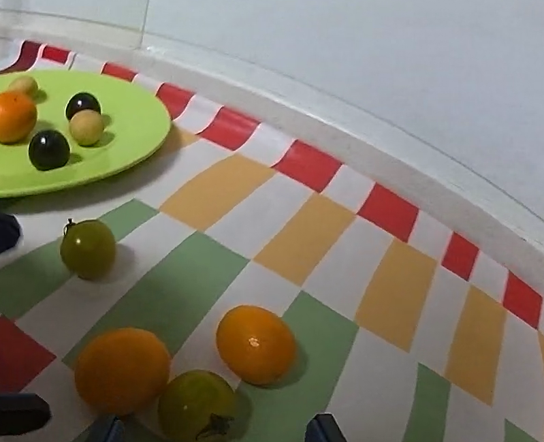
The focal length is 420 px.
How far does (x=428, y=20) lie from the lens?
28.1cm

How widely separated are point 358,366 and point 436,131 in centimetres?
20.9

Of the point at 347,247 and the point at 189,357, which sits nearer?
the point at 189,357

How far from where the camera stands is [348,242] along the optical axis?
28.2 centimetres

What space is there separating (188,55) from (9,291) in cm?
28.1

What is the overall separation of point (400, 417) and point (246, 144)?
244 millimetres

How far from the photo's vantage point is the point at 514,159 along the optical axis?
0.297 metres

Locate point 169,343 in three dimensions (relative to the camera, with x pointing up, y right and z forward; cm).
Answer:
(-5.3, -4.5, 17.5)

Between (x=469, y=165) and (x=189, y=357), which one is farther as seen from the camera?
(x=469, y=165)

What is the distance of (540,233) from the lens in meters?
0.306

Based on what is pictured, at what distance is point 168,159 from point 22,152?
10.7 cm

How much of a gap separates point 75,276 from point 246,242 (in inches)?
3.98

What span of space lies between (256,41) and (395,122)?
0.134 metres

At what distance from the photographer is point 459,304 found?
271 millimetres

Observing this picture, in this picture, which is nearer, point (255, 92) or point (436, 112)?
point (436, 112)

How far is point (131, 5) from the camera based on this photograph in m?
0.367

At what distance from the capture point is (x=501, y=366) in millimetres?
235

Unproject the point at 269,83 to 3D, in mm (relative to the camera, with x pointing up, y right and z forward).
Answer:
(121, 1, 355)

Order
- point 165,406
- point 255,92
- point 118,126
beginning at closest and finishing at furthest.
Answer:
point 165,406
point 118,126
point 255,92

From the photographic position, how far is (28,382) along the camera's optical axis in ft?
0.447

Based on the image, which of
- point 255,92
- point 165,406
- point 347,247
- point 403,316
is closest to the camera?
point 165,406

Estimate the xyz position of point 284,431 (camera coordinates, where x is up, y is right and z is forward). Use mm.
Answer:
(-86, 7, 157)

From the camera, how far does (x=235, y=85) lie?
35.5cm
